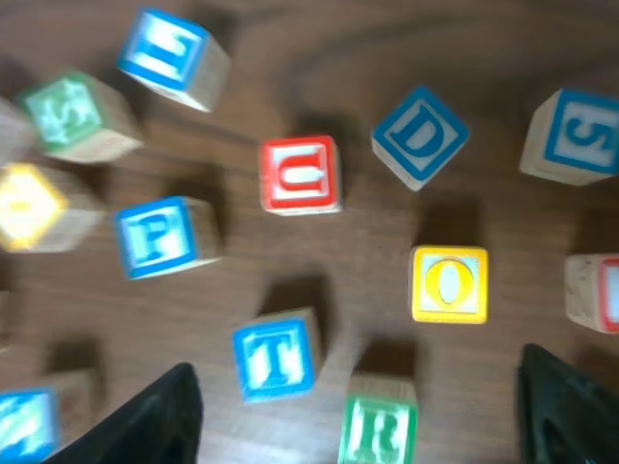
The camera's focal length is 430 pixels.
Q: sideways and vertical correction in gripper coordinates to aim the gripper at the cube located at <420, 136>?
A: right by 3.0 centimeters; up by 3.4 centimeters
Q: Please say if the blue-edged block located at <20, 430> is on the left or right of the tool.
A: left
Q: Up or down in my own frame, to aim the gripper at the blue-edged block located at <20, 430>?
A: down
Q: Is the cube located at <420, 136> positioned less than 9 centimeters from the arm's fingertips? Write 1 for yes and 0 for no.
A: 0
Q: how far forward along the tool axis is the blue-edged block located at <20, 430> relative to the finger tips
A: ~6.2 centimeters
